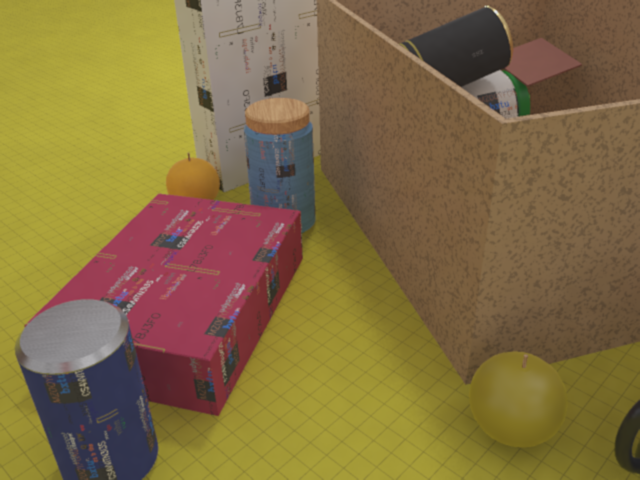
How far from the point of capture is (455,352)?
512 millimetres

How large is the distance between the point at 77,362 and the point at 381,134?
0.342 metres

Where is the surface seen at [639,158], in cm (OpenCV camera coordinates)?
(21.6, -5.5, 43.2)

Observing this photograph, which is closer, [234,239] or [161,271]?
[161,271]

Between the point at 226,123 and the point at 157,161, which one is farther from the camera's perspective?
the point at 157,161

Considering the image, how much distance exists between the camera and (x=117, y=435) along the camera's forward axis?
0.399 m

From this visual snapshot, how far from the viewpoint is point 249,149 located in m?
0.644

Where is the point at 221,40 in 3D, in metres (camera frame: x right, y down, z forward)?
(-0.107, -0.217, 0.692)

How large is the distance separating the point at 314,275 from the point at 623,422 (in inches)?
12.68

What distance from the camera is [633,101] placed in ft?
1.344

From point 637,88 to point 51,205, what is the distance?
67.2 cm

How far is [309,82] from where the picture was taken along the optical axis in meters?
0.798

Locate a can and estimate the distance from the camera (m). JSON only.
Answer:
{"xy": [89, 391], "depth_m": 0.372}

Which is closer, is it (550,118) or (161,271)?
(550,118)

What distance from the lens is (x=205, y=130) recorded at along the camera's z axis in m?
0.756

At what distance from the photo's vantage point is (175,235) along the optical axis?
23.27 inches

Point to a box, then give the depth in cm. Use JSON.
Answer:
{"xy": [194, 291], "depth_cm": 51.8}

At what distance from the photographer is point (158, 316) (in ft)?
1.617

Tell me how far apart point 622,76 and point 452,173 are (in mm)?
347
